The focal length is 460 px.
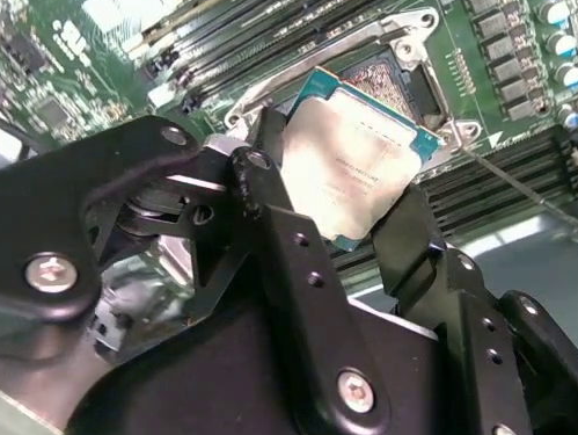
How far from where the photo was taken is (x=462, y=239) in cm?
24.4

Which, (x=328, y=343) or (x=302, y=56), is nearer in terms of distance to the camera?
(x=328, y=343)

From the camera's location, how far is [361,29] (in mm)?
184

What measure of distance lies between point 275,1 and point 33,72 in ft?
0.38

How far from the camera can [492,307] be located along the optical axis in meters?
0.10

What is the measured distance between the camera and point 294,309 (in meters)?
0.07

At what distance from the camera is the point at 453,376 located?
0.08m

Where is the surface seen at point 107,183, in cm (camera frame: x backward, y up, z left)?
(-8.5, 0.6, 3.3)

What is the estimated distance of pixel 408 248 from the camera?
137 millimetres

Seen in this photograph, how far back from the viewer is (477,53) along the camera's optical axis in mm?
188

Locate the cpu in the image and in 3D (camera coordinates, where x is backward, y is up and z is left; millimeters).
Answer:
(353, 156), at (-142, 19, -20)

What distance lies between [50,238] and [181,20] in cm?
14.4

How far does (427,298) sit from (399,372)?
1.49 inches

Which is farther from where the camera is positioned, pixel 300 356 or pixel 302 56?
pixel 302 56

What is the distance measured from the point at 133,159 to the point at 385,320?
0.06 meters

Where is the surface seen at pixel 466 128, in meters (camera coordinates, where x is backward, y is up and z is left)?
(-0.208, 0.042, -0.083)

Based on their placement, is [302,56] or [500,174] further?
[500,174]

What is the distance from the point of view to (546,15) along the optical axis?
171mm
